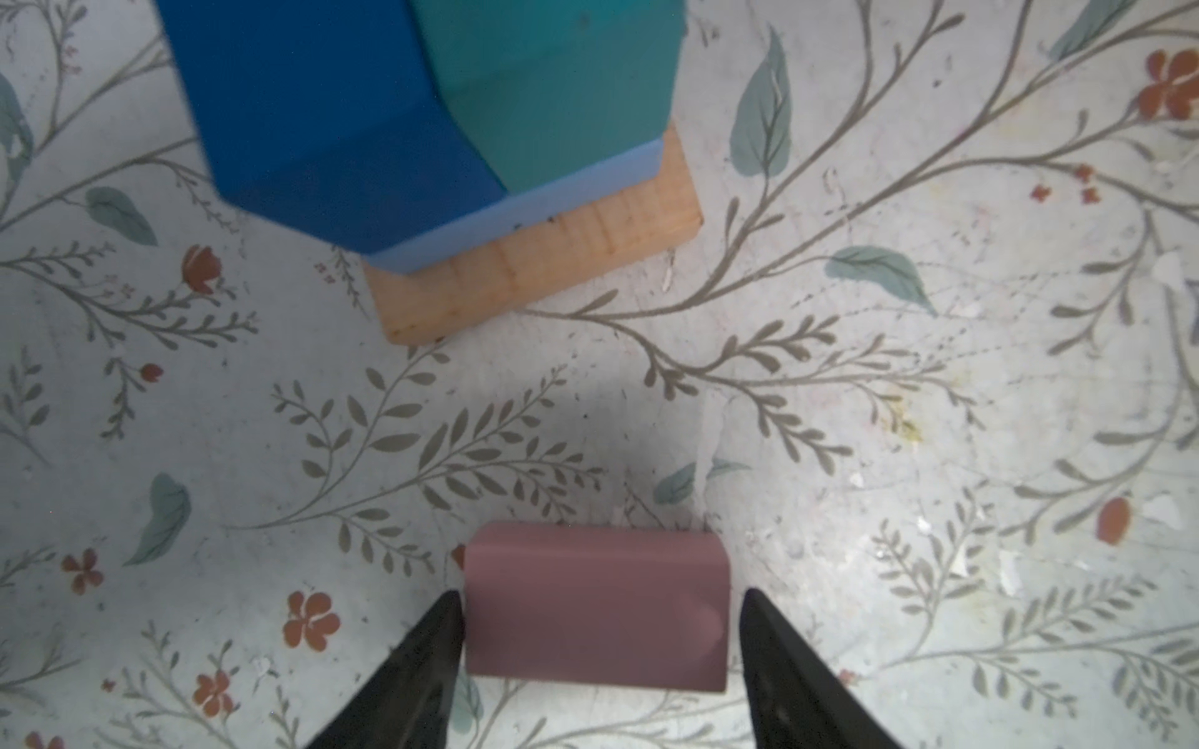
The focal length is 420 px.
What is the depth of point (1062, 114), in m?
0.097
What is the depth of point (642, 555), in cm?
9.0
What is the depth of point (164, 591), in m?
0.118
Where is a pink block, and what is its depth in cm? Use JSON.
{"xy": [589, 604], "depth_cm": 8.9}
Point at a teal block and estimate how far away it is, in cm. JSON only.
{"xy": [551, 73], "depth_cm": 5.0}
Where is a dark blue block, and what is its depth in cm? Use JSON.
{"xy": [339, 151], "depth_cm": 5.0}
